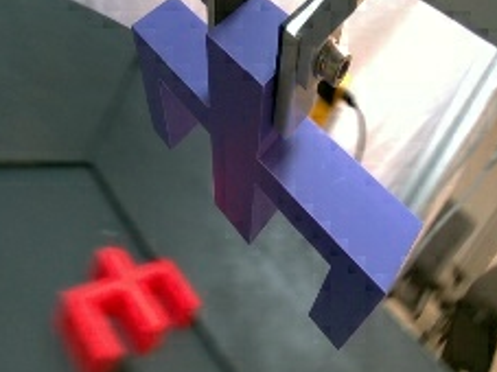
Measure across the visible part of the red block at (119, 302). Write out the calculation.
Physical span ≈ 15.4 cm
Opposite edges: (64, 340), (173, 267)
Span in the image = √((173 − 64)² + (340 − 267)²) = 131 px
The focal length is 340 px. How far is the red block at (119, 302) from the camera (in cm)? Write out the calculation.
Depth = focal length × physical span ÷ span in the image = 340 × 15.4 ÷ 131 = 40.0 cm
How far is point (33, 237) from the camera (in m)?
0.409
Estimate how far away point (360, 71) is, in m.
0.561
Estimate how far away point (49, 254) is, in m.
0.405
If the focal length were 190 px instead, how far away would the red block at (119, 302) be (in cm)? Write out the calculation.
Depth = focal length × physical span ÷ span in the image = 190 × 15.4 ÷ 131 = 22.3 cm
